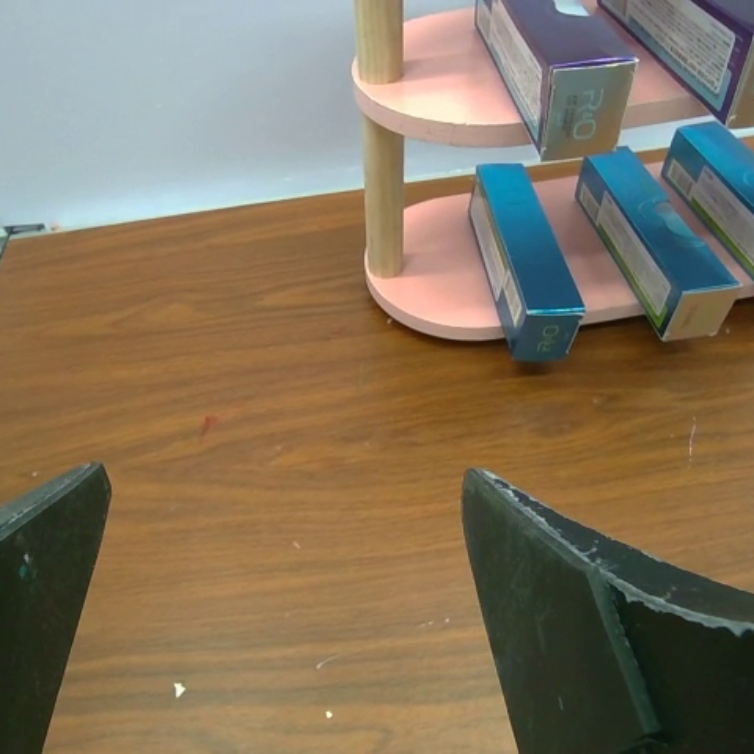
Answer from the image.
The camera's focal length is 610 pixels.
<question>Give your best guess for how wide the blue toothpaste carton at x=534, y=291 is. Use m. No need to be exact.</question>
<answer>Roughly 0.06 m.</answer>
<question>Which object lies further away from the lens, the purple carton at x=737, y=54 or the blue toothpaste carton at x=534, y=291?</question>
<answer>The blue toothpaste carton.</answer>
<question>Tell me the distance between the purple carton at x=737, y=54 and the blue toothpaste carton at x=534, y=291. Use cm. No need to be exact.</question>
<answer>Roughly 17 cm.</answer>
